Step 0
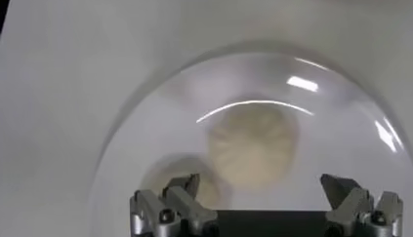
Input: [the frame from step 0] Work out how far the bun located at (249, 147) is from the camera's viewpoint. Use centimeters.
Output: Approx. 30.6 centimeters.
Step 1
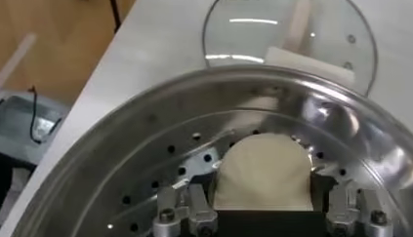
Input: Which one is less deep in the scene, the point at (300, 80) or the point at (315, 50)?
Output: The point at (300, 80).
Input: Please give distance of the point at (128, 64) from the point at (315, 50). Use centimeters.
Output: Approx. 29.3 centimeters.
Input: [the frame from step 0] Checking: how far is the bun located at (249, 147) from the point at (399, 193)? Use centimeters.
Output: Approx. 15.5 centimeters.
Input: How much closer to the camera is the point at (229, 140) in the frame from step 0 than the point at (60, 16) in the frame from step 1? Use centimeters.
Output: 113.1 centimeters.
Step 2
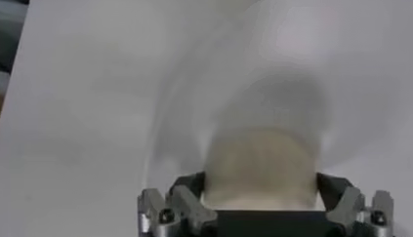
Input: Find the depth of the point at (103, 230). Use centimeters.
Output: Approx. 24.9 centimeters.
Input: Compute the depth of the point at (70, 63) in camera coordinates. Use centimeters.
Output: Approx. 26.2 centimeters.
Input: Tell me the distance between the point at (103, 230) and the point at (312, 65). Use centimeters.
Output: Approx. 20.0 centimeters.
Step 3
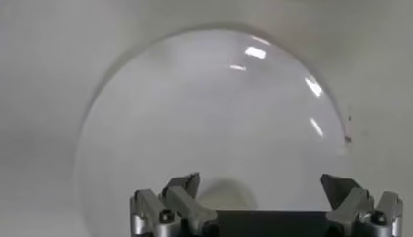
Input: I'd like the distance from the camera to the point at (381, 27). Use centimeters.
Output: Approx. 44.3 centimeters.
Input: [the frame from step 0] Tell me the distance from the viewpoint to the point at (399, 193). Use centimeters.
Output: Approx. 29.5 centimeters.
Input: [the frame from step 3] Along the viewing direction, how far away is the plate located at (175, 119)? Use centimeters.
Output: Approx. 38.8 centimeters.
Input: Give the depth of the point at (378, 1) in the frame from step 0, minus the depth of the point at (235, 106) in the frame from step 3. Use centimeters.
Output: -8.2 centimeters.
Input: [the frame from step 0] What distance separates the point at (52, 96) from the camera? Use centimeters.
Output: Approx. 31.8 centimeters.
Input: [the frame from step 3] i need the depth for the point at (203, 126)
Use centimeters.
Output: Approx. 39.3 centimeters.
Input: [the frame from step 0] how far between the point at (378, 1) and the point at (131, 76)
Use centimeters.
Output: Approx. 26.9 centimeters.
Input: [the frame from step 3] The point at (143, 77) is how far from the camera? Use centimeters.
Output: Approx. 37.6 centimeters.
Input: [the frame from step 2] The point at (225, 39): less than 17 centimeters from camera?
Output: No.
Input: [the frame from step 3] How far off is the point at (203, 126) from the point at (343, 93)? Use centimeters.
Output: Approx. 20.1 centimeters.
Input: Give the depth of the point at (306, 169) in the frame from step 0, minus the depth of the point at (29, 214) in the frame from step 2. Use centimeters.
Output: 5.0 centimeters.
